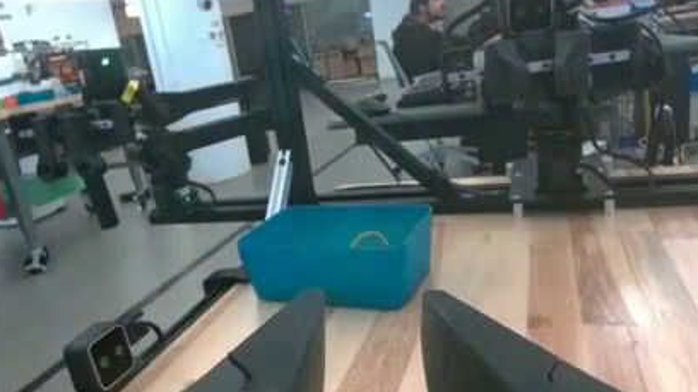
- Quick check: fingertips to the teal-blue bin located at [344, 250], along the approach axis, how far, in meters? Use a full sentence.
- The forward offset of the teal-blue bin located at [344, 250] from the gripper's fingertips along the tool axis is 0.378 meters.
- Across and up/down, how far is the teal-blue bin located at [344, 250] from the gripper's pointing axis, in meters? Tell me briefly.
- Move the gripper 0.008 meters right and 0.159 meters down.
